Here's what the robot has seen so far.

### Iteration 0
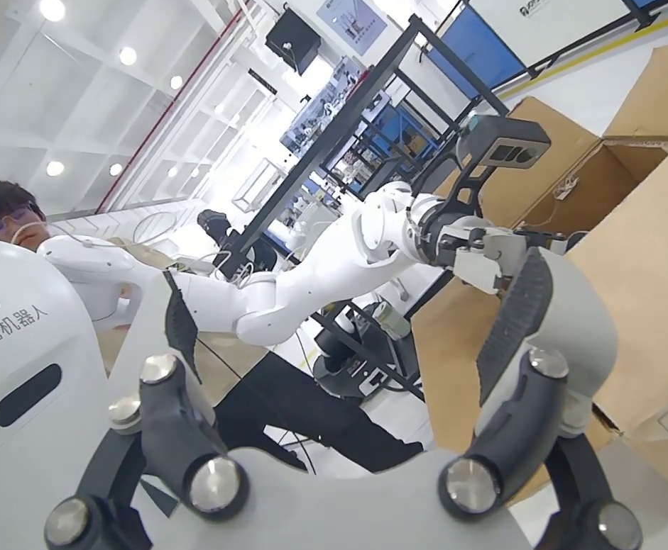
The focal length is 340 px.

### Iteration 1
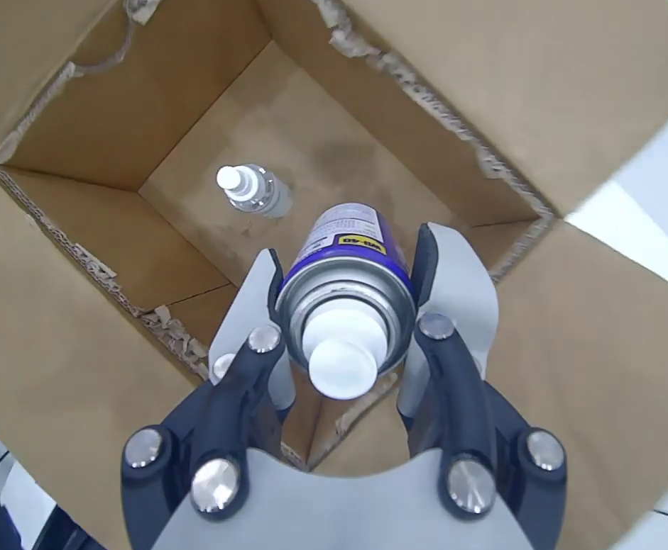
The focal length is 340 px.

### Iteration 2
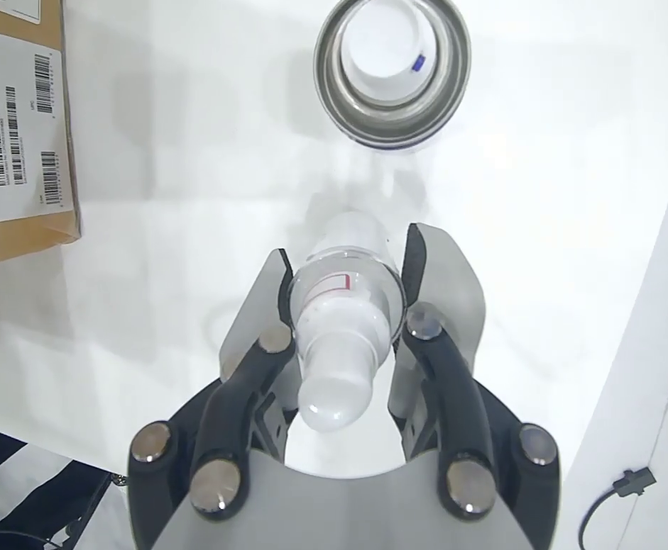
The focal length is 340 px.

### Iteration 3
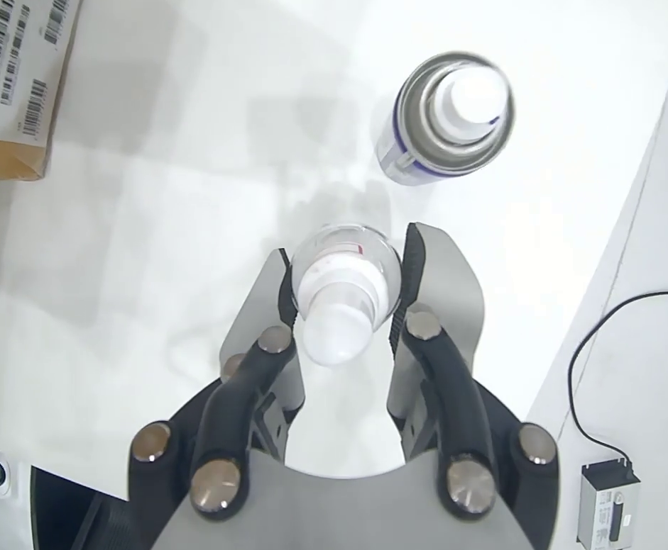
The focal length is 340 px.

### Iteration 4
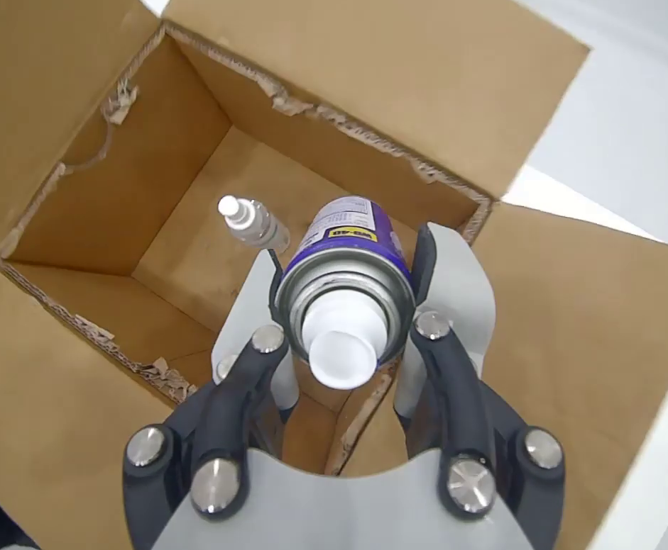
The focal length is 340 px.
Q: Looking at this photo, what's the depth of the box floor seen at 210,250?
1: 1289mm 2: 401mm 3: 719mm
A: 2: 401mm
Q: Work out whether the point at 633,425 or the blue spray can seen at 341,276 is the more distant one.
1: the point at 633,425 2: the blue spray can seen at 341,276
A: 1: the point at 633,425
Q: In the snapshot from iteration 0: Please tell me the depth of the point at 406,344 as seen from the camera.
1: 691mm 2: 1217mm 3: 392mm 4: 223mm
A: 2: 1217mm
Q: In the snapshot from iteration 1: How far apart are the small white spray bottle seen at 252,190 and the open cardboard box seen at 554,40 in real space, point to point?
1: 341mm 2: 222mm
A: 2: 222mm
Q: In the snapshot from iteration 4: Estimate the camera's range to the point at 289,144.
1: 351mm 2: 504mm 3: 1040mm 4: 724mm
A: 1: 351mm
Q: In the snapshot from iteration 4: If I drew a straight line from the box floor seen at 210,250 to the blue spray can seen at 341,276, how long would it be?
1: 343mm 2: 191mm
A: 1: 343mm
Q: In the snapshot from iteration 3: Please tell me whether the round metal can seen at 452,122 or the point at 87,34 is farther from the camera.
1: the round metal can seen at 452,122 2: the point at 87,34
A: 2: the point at 87,34
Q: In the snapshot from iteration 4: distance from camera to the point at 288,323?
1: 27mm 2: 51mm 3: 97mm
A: 3: 97mm
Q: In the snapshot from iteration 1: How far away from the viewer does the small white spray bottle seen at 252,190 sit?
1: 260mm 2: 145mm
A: 1: 260mm
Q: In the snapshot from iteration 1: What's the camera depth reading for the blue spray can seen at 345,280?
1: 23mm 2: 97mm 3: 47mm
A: 2: 97mm
